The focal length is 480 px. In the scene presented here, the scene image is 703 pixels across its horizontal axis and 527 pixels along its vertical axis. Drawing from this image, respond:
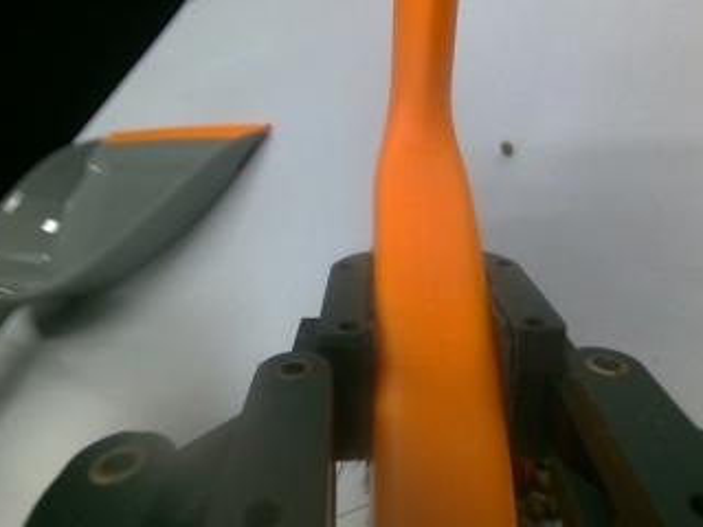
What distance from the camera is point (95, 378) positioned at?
0.237 meters

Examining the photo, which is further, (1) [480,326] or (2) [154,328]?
(2) [154,328]

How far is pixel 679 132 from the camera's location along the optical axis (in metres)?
0.154

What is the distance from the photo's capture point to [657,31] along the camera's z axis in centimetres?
18.1

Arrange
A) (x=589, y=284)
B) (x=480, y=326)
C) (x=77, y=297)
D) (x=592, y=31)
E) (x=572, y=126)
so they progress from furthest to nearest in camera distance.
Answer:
(x=77, y=297) → (x=592, y=31) → (x=572, y=126) → (x=589, y=284) → (x=480, y=326)

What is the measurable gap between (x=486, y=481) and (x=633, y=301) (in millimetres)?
93

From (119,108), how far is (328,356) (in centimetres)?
41.8

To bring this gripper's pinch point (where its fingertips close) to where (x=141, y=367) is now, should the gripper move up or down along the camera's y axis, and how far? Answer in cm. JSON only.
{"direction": "down", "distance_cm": 4.0}

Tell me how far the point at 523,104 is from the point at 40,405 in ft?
0.892

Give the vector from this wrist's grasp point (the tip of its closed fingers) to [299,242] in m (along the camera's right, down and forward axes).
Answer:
(-0.038, -0.018, 0.105)

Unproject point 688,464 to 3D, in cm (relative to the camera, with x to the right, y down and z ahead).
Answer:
(3.6, 2.1, 4.8)

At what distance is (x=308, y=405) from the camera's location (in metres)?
0.063

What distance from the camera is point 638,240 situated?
5.61 inches

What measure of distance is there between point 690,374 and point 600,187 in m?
0.068

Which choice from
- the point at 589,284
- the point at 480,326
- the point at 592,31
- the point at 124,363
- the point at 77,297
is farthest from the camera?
the point at 77,297

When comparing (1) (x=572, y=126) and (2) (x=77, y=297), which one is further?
(2) (x=77, y=297)

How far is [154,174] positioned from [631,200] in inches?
10.78

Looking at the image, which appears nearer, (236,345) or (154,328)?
(236,345)

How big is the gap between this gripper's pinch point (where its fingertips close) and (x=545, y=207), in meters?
0.080

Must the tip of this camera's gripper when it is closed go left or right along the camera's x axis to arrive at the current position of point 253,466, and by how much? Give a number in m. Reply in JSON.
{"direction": "left", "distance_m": 0.026}

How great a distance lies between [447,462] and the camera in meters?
0.069

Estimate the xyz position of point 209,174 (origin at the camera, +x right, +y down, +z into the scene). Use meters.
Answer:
(-0.074, -0.047, 0.256)

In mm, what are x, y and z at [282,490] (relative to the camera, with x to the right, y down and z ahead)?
(-7, 23, 49)

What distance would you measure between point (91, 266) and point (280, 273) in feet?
0.330

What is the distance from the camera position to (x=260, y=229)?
0.236m

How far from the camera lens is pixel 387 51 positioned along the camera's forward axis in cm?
26.5

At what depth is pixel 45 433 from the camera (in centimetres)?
23.3
